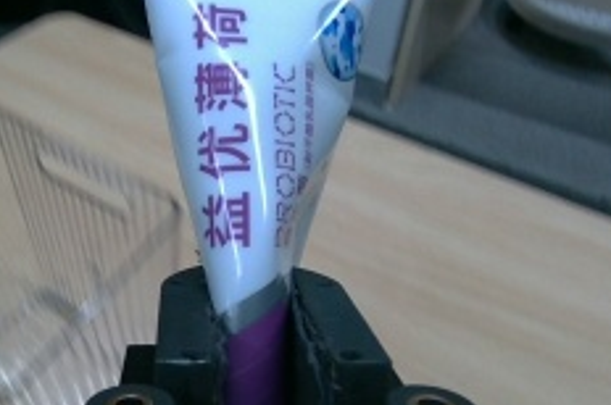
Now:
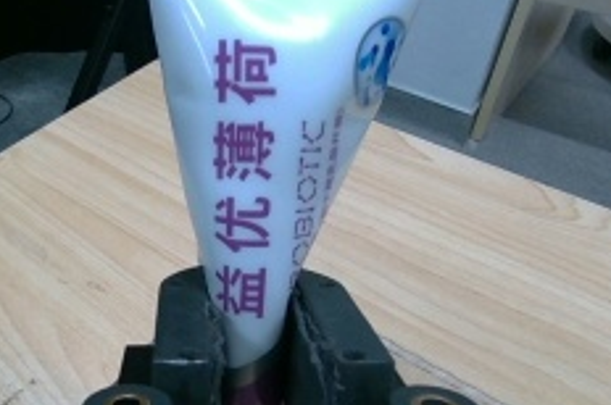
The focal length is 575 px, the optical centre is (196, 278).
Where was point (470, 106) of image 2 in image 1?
[385, 73]
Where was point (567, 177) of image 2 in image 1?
[470, 136]
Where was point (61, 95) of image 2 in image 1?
hidden
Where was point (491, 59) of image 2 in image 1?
[399, 28]
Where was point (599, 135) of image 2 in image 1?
[502, 98]
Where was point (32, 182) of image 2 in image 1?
out of view
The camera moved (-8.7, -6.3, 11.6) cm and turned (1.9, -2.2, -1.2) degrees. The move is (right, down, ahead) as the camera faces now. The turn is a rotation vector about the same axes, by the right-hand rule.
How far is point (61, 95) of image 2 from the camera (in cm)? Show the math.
Match in image 1: hidden, so can't triangulate
Depth ≈ 155.6 cm
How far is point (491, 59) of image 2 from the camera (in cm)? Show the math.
Match in image 1: (399, 28)
Lens distortion: small
With the camera's turn undone = (399, 28) rotated by (-1.9, 2.2, 1.2) degrees = (426, 51)
Shift in x = 426 - 491 = -65 px
Pixels from centre = 426 - 196 = 230 px
Depth = (focal length · move right - pixels from centre · move ahead) / shift = (575 · (-8.7) - 230 · 11.6) / (-65) = (-5002.5 - 2668) / (-65) = -7670.5 / (-65) = 118.0 cm
